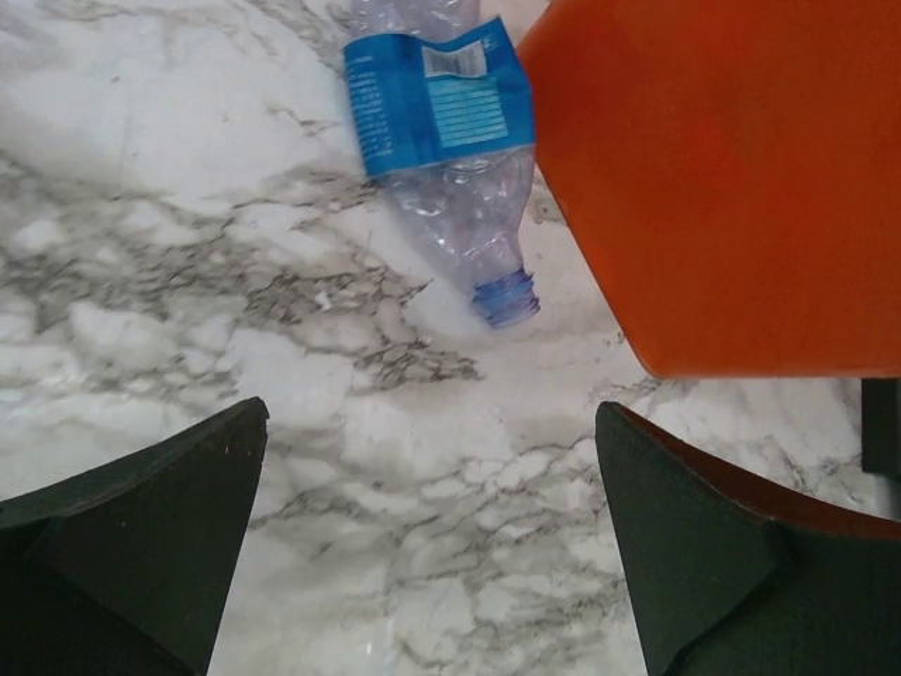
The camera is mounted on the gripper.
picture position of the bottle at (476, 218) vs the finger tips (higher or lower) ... higher
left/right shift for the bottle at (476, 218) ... 1.8cm to the right
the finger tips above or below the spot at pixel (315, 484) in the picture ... above
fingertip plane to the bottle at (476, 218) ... 15.8cm
